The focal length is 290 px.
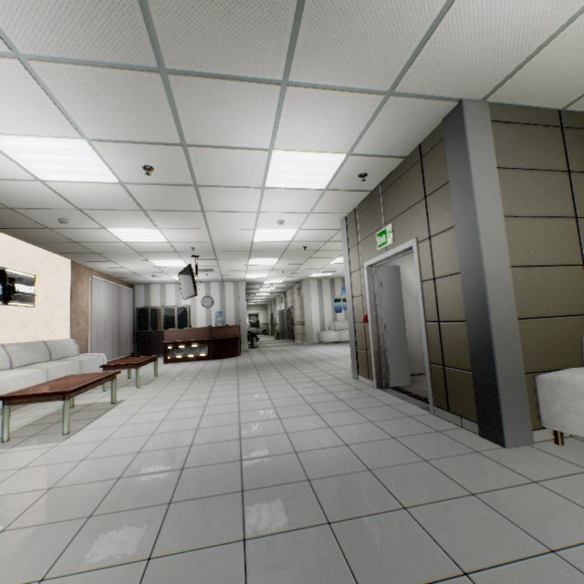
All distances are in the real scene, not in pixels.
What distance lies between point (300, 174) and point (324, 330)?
1129 cm

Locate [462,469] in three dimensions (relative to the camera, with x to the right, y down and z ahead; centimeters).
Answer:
(131, 137, 225)

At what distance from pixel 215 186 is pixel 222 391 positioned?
141 inches

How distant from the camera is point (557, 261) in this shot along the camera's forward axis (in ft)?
9.57

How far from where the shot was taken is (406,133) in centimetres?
338

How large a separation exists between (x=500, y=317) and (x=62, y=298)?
9.53 m

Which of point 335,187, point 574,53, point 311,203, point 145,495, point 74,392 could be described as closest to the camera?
point 145,495

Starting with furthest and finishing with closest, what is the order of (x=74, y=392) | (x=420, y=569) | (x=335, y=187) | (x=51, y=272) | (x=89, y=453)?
(x=51, y=272), (x=335, y=187), (x=74, y=392), (x=89, y=453), (x=420, y=569)

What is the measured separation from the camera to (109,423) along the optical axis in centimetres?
389

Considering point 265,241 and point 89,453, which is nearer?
point 89,453

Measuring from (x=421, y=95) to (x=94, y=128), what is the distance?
328cm

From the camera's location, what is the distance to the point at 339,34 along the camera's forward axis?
215 centimetres

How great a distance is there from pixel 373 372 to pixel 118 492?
12.7 feet

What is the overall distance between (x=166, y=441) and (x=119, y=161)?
3.34m

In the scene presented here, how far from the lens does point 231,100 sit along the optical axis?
8.95 ft

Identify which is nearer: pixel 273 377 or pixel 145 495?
pixel 145 495

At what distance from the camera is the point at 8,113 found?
2.72 meters

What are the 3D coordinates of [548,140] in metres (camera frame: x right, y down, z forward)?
(2.70, -1.60, 3.07)

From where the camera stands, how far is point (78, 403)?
5.11m

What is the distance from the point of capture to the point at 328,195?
16.2ft

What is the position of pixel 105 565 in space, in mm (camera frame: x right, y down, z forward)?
(-978, 1432, 1530)

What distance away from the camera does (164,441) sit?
125 inches

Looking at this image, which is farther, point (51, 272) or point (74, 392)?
point (51, 272)
